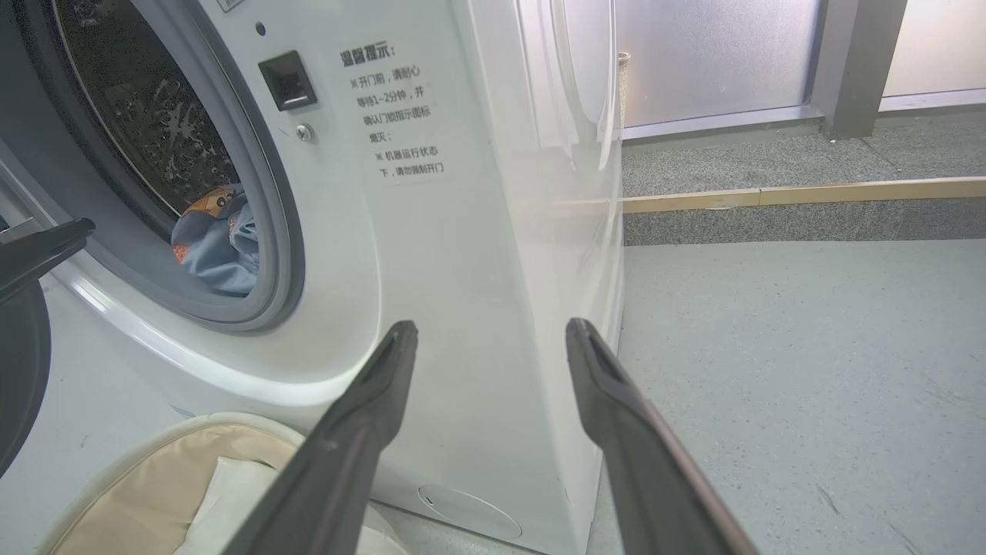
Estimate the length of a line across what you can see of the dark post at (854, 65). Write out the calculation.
True size ~ 12.9 cm
Edge pixels: (817, 55), (887, 74)
Apparent size = sqrt((887 - 817)**2 + (74 - 55)**2) = 73 px
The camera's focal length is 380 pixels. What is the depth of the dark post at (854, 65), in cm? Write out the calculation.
Depth = focal length * true size / apparent size = 380 * 12.9 / 73 = 67.2 cm
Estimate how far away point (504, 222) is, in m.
0.150
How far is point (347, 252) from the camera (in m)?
0.208
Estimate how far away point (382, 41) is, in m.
0.121
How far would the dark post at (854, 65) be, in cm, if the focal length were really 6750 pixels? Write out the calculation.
Depth = focal length * true size / apparent size = 6750 * 12.9 / 73 = 1192.8 cm
